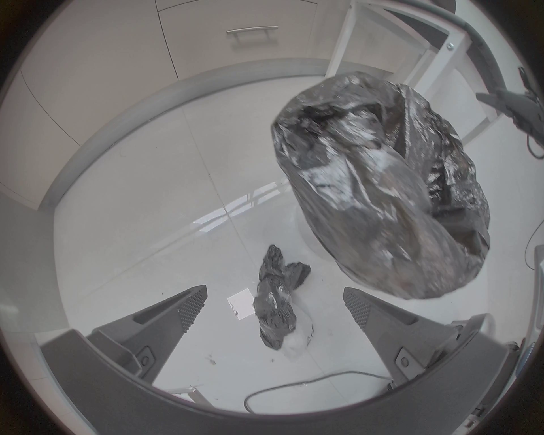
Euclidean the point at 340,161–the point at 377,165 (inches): 0.8
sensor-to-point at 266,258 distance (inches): 10.1
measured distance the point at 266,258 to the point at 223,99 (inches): 21.0
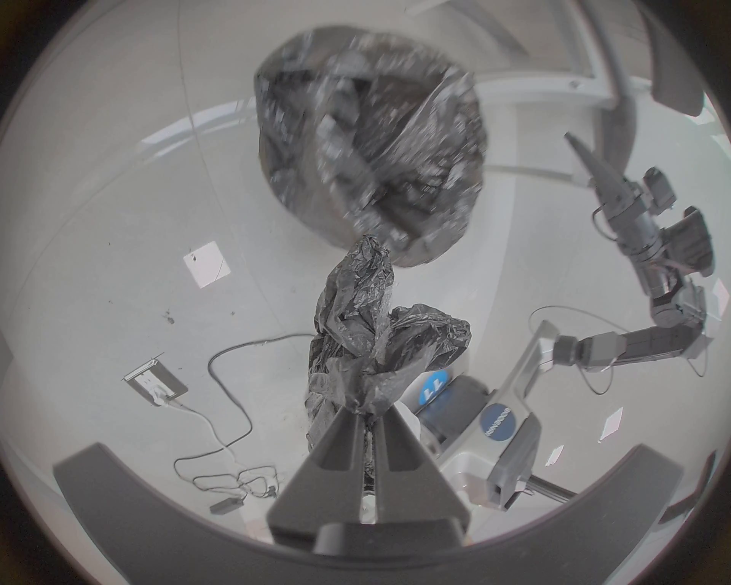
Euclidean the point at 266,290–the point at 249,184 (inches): 7.9
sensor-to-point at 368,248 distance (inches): 4.1
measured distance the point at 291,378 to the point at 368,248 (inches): 20.6
